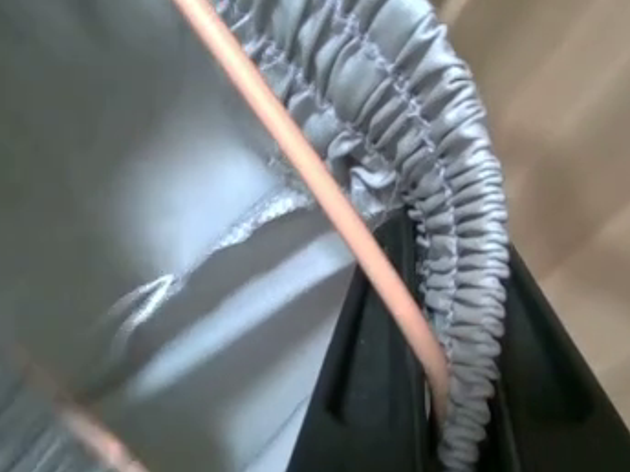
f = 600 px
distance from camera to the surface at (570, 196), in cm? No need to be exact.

58 cm

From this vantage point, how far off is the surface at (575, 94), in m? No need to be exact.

0.56 m

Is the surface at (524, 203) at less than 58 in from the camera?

yes

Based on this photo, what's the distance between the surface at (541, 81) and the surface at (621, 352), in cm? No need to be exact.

30 cm

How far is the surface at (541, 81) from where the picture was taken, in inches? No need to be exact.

23 in

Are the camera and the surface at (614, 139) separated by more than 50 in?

no

